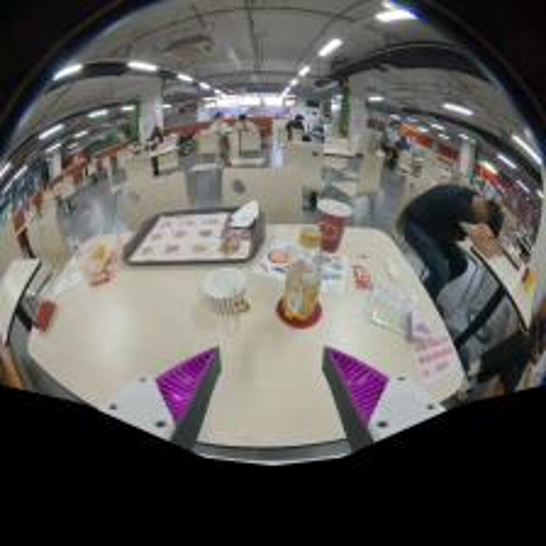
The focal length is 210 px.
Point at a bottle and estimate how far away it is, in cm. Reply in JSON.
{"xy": [308, 259], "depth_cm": 29.8}
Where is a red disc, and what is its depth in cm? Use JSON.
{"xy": [279, 310], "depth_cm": 41.9}
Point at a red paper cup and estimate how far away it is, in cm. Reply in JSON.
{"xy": [332, 215], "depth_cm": 49.5}
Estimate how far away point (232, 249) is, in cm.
56.2
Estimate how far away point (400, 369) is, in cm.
31.3
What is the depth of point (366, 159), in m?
1.533
